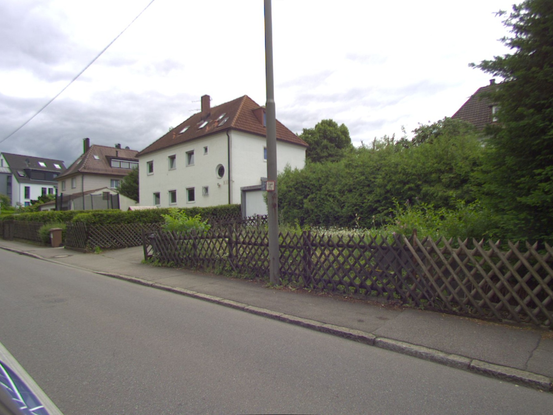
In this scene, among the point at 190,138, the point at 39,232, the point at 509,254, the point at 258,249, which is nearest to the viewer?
the point at 509,254

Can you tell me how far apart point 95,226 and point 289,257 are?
10696mm

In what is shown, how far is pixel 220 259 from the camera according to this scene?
8.28 meters

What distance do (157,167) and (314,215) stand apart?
74.7 ft

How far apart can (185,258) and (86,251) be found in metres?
7.42

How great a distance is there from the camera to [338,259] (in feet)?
22.9

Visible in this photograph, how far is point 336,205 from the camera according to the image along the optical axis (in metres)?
10.7

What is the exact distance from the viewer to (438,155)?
362 inches

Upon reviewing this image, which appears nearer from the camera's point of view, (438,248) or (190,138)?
(438,248)

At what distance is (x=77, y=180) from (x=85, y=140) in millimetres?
6943

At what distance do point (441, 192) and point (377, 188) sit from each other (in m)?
2.00

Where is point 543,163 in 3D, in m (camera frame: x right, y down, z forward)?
(3.65, -0.59, 4.66)

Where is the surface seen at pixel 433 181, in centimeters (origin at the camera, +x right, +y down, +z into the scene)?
(415, -66, 904)

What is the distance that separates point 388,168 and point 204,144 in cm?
1836

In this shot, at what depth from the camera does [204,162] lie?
25.7m

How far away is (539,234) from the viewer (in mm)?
4387

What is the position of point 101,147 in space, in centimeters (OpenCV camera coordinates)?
(-2438, -820, 4845)

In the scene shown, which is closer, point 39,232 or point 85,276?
point 85,276

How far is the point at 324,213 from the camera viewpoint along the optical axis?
1085 cm

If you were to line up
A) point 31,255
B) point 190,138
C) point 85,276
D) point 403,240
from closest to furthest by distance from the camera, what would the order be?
point 403,240
point 85,276
point 31,255
point 190,138

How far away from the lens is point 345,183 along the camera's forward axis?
35.5ft

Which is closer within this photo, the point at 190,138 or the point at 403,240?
the point at 403,240

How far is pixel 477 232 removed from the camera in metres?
5.71
